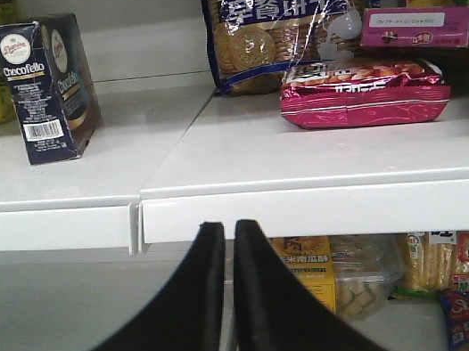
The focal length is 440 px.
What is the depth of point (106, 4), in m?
0.612
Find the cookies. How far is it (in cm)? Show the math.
Pixel: (45, 85)
Endpoints: (29, 20), (65, 160)
Size in pixels = √((65 − 29)² + (160 − 20)²) = 145 px
Real size ≈ 12.1 cm
Distance from the camera = focal length × real size ÷ size in pixels = 440 × 12.1 ÷ 145 = 36.7 cm
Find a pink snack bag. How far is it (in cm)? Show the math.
Pixel: (360, 91)
Endpoints: (281, 95), (450, 88)
Size in pixels = √((450 − 281)² + (95 − 88)²) = 169 px
Real size ≈ 12.1 cm
Distance from the camera = focal length × real size ÷ size in pixels = 440 × 12.1 ÷ 169 = 31.5 cm
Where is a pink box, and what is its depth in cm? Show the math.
Pixel: (414, 28)
Endpoints: (416, 8), (416, 46)
Size in pixels = 46 − 8 = 38 px
Real size ≈ 3.3 cm
Distance from the camera = focal length × real size ÷ size in pixels = 440 × 3.3 ÷ 38 = 38.2 cm
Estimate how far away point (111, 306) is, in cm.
67.1
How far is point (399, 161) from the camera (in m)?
0.279
